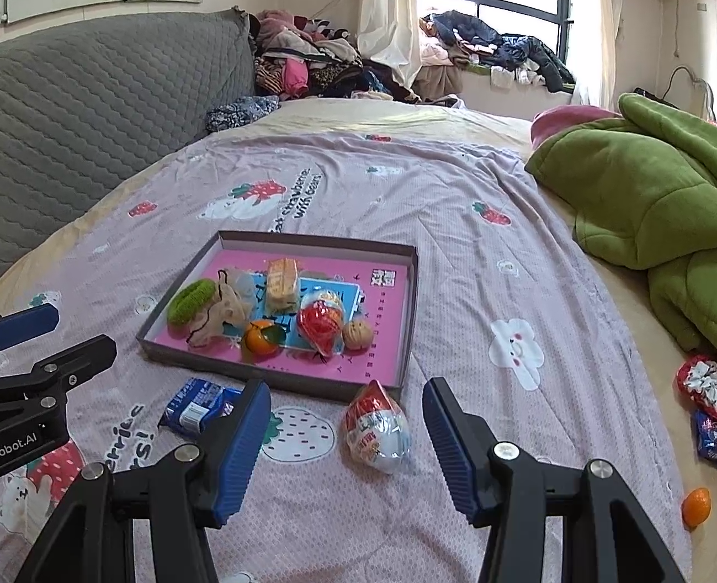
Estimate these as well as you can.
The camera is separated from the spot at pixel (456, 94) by 2237 mm.
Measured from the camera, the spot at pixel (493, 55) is 2055 mm away.
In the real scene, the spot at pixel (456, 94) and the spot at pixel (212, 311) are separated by 2632 mm, point to point.
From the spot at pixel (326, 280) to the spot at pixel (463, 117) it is 1192 mm.
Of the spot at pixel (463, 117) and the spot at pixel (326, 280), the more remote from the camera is the spot at pixel (463, 117).
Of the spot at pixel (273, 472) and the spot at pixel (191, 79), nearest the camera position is the spot at pixel (273, 472).
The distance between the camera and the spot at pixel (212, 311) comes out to 322 mm.
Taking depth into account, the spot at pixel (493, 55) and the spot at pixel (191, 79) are 2262 mm apart.
